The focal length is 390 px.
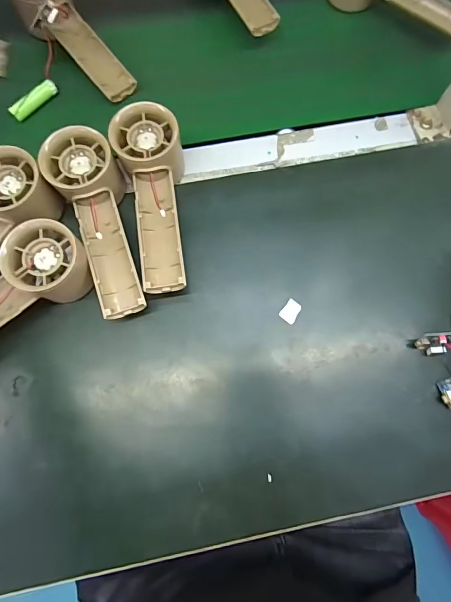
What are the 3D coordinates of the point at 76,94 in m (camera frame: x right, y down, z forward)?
(-0.156, -0.217, 0.399)

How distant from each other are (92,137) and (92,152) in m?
0.012

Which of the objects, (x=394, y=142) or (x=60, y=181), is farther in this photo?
(x=394, y=142)

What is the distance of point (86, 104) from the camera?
15.80 inches

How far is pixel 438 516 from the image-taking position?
921 mm

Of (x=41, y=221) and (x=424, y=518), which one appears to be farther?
(x=424, y=518)

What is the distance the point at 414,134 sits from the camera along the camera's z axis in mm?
366

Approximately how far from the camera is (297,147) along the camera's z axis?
370 mm

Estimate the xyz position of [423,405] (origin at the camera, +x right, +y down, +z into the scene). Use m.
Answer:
(0.166, 0.086, 0.322)

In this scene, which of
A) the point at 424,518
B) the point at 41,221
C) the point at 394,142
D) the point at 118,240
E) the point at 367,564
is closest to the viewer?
the point at 41,221

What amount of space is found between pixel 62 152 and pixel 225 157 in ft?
0.483

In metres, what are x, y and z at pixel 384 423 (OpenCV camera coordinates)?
(0.131, 0.100, 0.319)

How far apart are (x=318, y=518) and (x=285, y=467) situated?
0.135ft

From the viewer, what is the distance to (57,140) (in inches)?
12.28

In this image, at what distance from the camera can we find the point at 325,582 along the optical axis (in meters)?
0.392

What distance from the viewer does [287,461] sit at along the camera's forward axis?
31.5 cm

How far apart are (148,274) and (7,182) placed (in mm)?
138

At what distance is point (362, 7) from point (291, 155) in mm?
207

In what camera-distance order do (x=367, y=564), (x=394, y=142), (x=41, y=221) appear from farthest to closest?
(x=367, y=564)
(x=394, y=142)
(x=41, y=221)

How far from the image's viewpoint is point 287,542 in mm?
468

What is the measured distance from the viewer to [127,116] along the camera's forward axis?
0.316 metres

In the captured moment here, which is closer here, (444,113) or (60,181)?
(60,181)

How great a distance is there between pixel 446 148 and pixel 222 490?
0.371 m
